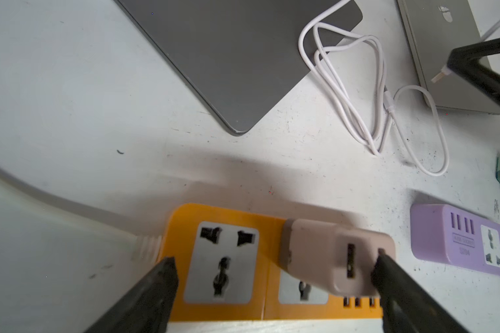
Q1. From the jaws, how far left or right is the purple power strip?
A1. right by 0.170 m

Q2. Along the approach axis only, how far from the fingertips to the purple power strip?
A2. 0.079 m

